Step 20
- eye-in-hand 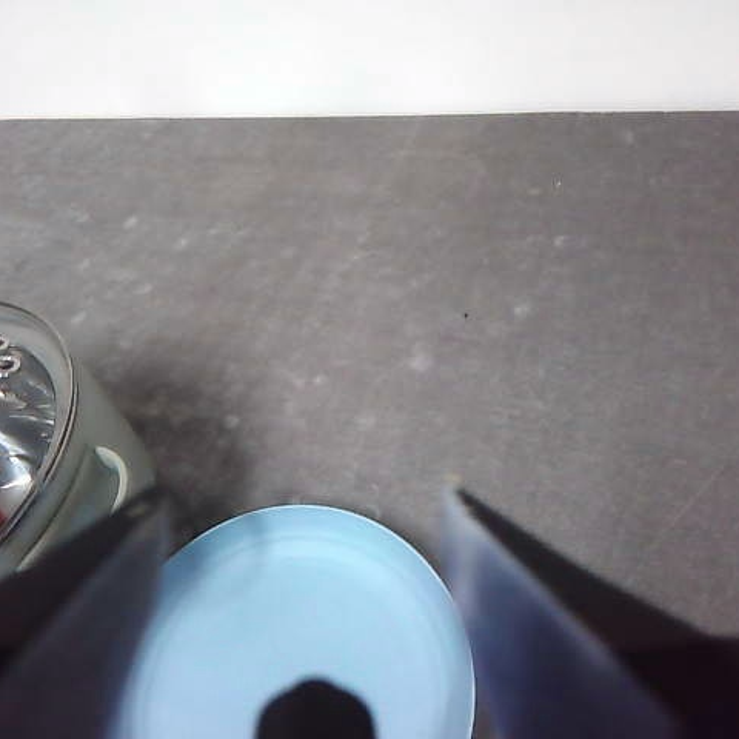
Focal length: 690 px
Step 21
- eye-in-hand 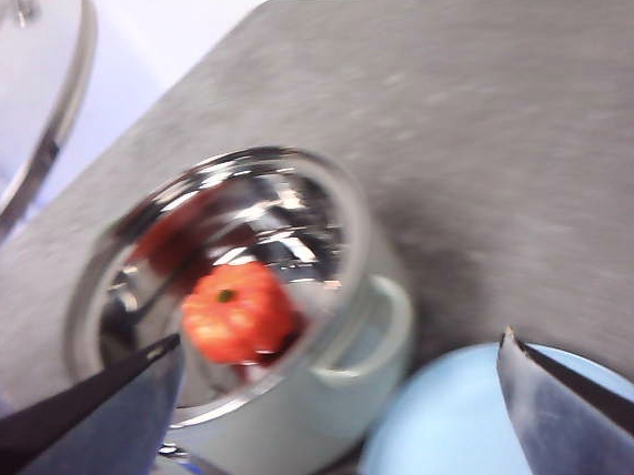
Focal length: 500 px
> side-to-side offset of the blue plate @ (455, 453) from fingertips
0.079 meters to the right
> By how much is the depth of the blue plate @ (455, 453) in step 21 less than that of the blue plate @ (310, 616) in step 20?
0.054 meters
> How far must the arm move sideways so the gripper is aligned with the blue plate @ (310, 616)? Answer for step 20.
0.004 meters to the right
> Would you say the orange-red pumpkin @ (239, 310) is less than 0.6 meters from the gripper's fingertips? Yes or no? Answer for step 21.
yes
